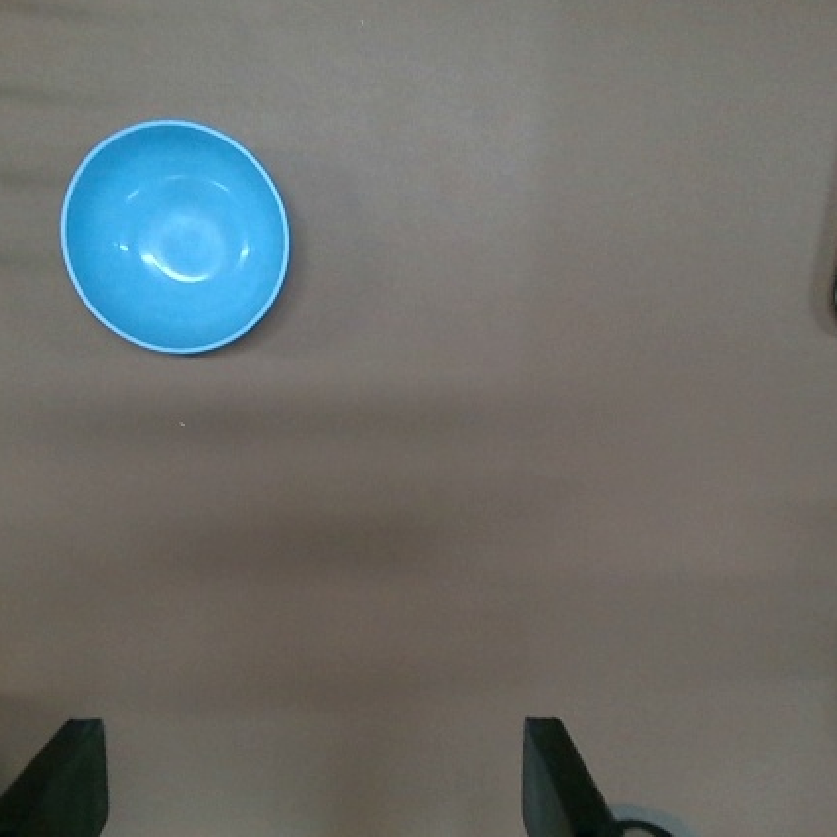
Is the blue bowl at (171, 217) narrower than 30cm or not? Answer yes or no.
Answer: yes
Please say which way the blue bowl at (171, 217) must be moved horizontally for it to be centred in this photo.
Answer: right
